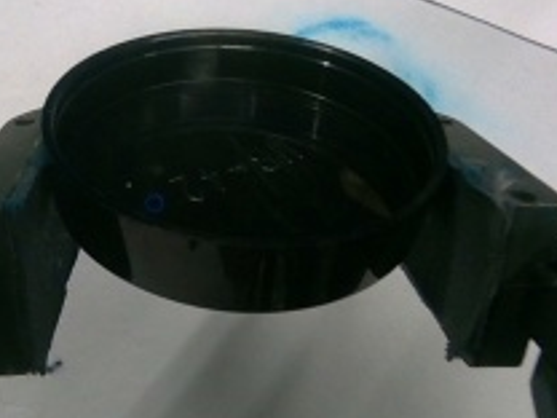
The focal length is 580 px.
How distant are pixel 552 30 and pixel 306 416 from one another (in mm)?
131

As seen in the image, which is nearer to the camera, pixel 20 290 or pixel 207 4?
pixel 20 290

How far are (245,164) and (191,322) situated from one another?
0.163 feet

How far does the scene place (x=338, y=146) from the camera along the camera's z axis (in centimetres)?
10.8

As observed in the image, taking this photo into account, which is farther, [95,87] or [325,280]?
[95,87]

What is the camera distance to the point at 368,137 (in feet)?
0.35

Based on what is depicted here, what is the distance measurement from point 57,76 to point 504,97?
0.13 meters

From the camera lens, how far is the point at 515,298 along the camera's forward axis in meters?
0.08

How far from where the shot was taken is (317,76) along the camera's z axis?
10.8cm

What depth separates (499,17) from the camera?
0.593 feet

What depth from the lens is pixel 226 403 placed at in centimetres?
12.9

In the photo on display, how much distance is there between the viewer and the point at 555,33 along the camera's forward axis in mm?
178

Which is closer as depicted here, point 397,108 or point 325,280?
point 325,280

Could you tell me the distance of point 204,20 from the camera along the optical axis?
17.8 centimetres

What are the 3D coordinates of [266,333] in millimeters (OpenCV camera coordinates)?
(-3, 29, 136)

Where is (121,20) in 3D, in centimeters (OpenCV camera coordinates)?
(-5.0, -6.0, 17.7)

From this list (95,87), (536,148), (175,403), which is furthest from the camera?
(536,148)

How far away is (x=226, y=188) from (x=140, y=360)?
0.178 ft

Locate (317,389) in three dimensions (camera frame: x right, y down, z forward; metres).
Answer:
(0.008, 0.040, 0.132)

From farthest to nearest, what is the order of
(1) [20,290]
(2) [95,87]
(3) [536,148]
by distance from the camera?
(3) [536,148] → (2) [95,87] → (1) [20,290]

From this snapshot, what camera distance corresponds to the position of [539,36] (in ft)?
0.58

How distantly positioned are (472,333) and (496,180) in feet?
0.07

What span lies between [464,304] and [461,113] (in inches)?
3.54
